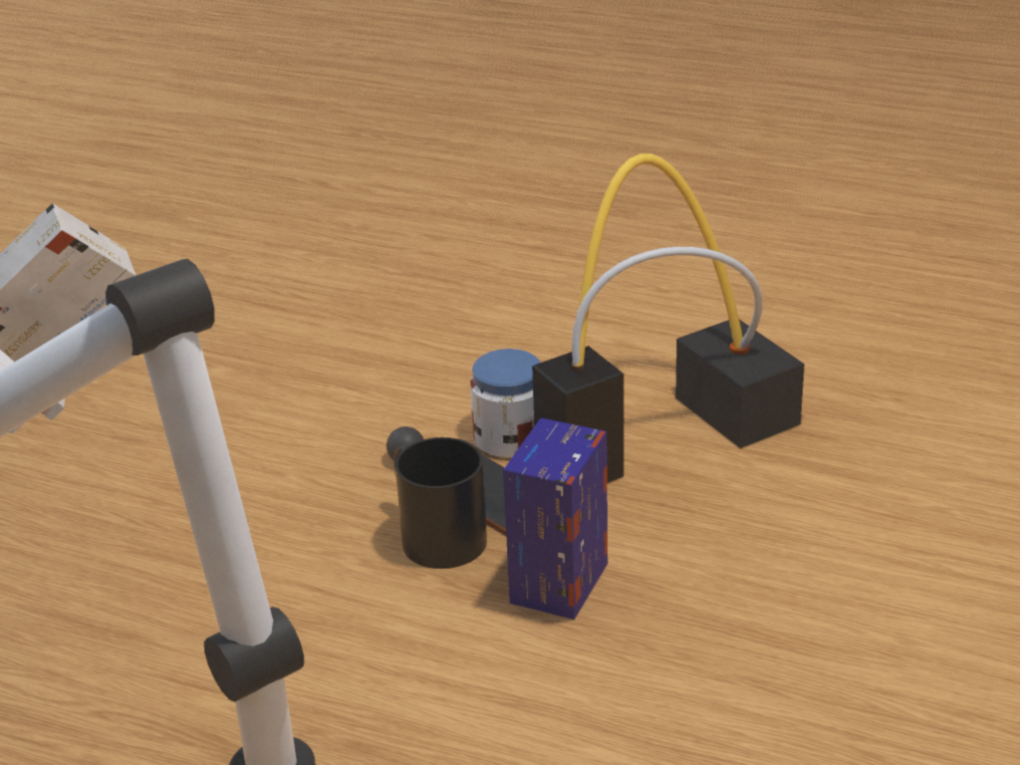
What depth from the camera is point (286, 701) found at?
1.41m

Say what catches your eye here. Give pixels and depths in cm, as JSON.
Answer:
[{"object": "jar", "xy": [502, 400], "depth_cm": 182.6}, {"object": "mug", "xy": [441, 511], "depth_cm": 167.6}]

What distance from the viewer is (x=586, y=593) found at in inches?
65.34

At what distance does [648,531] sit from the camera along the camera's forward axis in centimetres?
175.3

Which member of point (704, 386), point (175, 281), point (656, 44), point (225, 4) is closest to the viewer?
point (175, 281)

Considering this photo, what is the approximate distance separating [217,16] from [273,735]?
6.380 feet

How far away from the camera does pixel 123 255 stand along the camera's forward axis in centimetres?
159.5

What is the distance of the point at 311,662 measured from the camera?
1604 millimetres

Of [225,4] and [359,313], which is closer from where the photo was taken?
[359,313]

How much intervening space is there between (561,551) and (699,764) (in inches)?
9.57

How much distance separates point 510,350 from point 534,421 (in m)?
0.10

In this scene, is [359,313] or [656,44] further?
[656,44]

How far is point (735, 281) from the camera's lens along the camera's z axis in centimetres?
218.4

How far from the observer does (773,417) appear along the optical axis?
1874 millimetres

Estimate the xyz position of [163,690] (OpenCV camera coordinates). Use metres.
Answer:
(-0.321, 0.286, 1.579)

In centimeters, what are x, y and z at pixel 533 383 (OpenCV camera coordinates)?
(2.5, 0.2, 179.1)

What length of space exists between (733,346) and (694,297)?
0.916 ft

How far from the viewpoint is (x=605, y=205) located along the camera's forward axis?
174.2cm
